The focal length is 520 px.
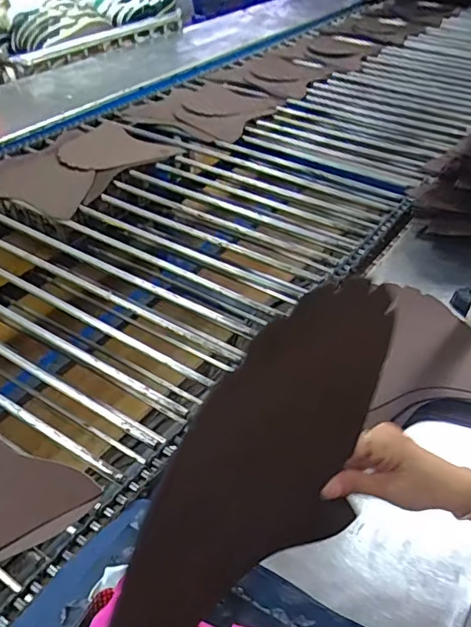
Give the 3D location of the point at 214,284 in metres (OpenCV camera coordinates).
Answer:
(-0.034, -0.043, 0.832)

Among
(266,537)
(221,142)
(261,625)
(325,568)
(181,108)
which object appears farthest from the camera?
(181,108)

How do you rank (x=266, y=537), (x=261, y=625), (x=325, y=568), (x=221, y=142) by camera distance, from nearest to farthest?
(x=266, y=537) < (x=261, y=625) < (x=325, y=568) < (x=221, y=142)

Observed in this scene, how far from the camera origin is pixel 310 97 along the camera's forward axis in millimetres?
1483

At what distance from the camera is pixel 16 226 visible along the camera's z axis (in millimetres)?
970

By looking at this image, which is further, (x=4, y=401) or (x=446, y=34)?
(x=446, y=34)

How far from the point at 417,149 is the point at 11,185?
863 mm

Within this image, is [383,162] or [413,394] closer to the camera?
[413,394]

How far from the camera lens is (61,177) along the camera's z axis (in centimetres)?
109.5

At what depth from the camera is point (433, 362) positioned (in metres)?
0.626

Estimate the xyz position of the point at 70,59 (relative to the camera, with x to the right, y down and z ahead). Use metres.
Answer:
(-0.491, -0.747, 1.668)

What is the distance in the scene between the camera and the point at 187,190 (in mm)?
1081

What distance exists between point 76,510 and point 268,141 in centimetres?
100.0

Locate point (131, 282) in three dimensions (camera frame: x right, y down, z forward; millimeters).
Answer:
(-168, -46, 849)

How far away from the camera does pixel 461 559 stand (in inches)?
18.06

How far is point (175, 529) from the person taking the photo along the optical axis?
13.56 inches

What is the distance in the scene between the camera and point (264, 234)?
3.068 ft

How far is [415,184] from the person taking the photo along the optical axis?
1057 mm

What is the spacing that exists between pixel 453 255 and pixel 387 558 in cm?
56.7

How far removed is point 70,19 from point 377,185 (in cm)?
117.3

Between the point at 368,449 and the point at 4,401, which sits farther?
the point at 4,401

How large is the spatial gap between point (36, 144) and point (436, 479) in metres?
1.164

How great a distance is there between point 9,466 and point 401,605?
18.37 inches
